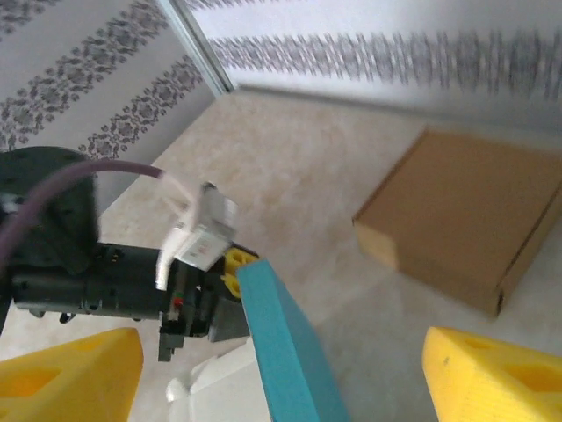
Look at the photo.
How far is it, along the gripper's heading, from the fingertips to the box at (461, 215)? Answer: I'd say 21.7 cm.
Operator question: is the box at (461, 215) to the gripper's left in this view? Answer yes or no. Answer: no
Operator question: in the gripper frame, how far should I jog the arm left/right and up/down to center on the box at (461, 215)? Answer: Go 16.7 cm to the right and 6.7 cm down.
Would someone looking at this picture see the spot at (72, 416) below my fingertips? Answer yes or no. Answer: Yes.
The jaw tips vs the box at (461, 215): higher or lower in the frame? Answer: In the frame, the jaw tips appear lower than the box at (461, 215).
